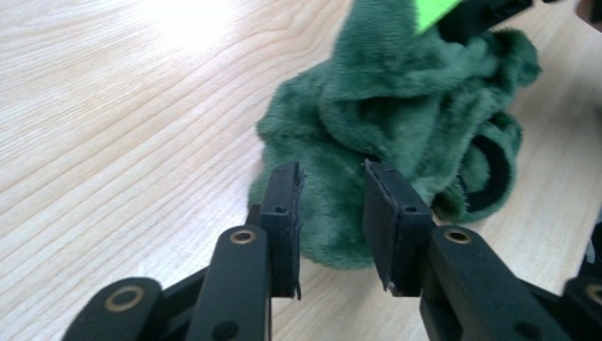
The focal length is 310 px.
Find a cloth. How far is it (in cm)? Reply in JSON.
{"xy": [399, 103], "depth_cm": 13.8}
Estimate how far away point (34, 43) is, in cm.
19.6
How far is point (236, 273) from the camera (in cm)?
5.9
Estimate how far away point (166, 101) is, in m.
0.192
